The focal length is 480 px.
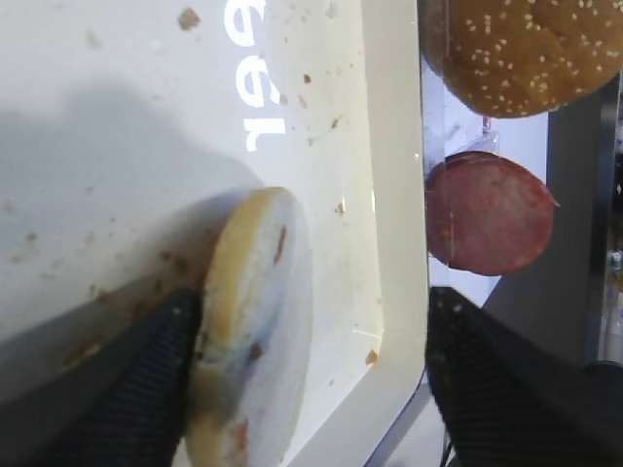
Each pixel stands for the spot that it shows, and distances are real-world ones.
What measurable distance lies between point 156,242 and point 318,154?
86 millimetres

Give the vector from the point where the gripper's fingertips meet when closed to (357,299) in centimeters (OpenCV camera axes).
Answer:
(2.2, 1.7, 12.0)

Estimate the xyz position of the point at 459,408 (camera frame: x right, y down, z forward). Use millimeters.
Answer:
(30, 41, 99)

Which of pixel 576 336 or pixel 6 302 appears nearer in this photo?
pixel 6 302

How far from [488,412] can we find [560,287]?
1.48 meters

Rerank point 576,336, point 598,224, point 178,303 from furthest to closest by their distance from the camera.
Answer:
1. point 576,336
2. point 598,224
3. point 178,303

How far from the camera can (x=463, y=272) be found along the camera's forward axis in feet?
1.28

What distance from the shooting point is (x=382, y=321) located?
0.27 meters

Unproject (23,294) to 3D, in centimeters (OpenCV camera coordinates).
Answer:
(-6.6, 1.9, 11.1)

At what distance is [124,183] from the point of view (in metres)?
0.13

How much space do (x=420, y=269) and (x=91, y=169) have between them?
176 millimetres

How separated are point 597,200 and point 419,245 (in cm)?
123.0

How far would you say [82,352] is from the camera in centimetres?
12.3

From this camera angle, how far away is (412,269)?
0.827ft

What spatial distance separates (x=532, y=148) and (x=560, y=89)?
359mm

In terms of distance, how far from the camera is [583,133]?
121.5cm

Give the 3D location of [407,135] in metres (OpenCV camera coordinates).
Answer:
(0.046, -0.036, 0.231)

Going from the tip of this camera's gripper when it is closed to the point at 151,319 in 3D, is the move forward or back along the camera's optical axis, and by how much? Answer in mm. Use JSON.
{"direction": "back", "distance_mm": 23}

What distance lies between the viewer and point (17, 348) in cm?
11.0

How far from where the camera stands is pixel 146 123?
0.435 feet

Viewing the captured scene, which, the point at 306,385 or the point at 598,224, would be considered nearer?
the point at 306,385

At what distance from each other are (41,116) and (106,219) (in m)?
0.03

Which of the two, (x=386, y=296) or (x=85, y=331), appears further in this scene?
(x=386, y=296)

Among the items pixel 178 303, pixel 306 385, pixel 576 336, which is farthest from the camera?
pixel 576 336

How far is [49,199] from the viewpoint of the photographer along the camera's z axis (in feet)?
0.37

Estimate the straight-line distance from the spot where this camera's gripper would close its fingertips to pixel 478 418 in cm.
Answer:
4.5

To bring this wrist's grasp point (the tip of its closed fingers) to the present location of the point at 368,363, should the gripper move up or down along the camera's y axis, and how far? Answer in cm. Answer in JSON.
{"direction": "down", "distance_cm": 5.4}
